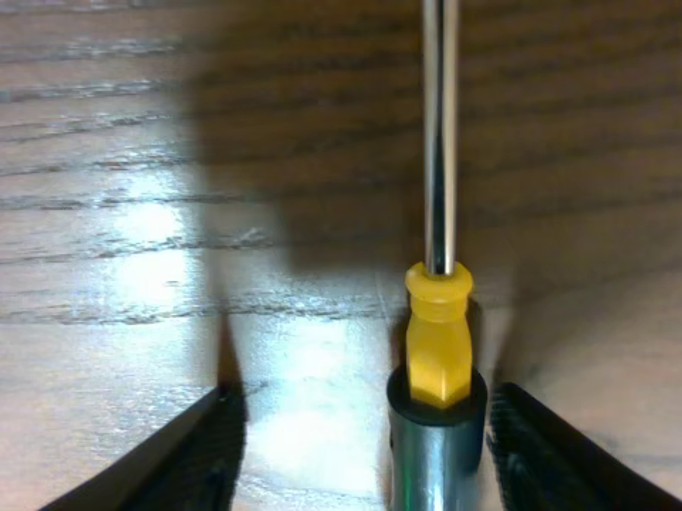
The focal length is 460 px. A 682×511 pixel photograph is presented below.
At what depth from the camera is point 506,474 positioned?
86 mm

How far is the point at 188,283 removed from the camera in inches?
3.28

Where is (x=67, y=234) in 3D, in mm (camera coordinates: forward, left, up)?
(78, 46, 3)

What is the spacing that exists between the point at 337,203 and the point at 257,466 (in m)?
0.068

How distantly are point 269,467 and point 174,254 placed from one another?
0.191ft

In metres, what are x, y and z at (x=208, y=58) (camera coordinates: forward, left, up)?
(0.065, 0.019, 0.028)

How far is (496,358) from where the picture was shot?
0.303ft

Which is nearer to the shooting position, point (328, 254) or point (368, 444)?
point (328, 254)

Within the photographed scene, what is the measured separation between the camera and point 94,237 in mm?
79

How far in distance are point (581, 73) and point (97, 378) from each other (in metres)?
0.103

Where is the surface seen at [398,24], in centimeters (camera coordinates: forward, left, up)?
(6.3, -0.8, 3.2)

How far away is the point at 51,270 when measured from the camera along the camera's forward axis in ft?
0.268

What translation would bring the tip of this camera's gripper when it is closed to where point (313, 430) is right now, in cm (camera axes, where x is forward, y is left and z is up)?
(0.7, 1.0, -0.4)

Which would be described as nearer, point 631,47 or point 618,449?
point 631,47

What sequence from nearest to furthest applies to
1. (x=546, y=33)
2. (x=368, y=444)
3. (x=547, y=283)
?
(x=546, y=33) < (x=547, y=283) < (x=368, y=444)

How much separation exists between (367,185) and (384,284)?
19 mm

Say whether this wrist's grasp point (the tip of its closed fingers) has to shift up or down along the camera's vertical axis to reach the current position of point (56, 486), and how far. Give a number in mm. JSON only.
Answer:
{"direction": "down", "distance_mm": 20}

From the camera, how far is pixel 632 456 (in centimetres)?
10.8

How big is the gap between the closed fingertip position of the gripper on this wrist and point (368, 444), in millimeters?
14

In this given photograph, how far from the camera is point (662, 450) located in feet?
0.352

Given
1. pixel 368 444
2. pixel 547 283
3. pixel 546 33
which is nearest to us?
pixel 546 33

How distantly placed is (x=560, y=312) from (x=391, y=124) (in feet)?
0.163

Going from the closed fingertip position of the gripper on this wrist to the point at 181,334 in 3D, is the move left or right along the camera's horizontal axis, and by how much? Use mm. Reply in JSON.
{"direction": "left", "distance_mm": 34}

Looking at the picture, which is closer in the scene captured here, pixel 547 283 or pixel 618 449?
pixel 547 283

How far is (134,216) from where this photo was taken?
77 mm

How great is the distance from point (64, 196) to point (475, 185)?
0.217 ft

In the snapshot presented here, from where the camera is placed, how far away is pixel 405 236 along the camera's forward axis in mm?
79
